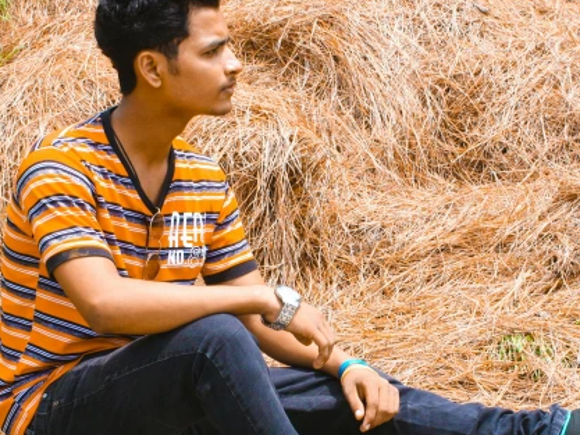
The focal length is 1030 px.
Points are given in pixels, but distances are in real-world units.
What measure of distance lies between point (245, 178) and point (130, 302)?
181 cm

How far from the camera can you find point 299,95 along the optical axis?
179 inches

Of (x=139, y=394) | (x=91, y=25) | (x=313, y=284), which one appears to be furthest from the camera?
(x=91, y=25)

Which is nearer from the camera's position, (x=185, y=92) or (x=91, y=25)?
(x=185, y=92)

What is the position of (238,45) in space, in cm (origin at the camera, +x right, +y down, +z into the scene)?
(-23, -78, 475)

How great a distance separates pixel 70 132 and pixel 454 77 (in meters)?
2.62

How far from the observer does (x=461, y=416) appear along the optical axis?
2.60 meters

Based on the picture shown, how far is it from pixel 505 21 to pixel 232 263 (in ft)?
9.37

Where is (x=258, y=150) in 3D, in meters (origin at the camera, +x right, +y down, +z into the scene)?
(-0.12, -0.26, 3.98)

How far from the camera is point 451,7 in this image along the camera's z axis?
5088 mm

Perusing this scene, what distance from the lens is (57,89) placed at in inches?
168

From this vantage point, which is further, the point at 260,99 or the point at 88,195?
the point at 260,99

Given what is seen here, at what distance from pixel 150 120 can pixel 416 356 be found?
1221mm

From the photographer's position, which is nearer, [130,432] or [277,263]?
[130,432]

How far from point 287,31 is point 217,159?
1045 millimetres

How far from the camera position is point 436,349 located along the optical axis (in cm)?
324

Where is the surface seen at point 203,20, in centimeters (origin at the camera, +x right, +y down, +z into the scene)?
(-21, -47, 250)

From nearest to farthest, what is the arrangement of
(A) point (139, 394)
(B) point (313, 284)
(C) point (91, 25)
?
(A) point (139, 394)
(B) point (313, 284)
(C) point (91, 25)

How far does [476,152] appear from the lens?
451 cm

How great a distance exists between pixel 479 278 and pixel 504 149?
981mm

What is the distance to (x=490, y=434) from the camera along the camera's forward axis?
2564 millimetres

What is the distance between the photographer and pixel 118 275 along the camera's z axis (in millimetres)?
2294

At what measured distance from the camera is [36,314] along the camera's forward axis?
8.09 ft
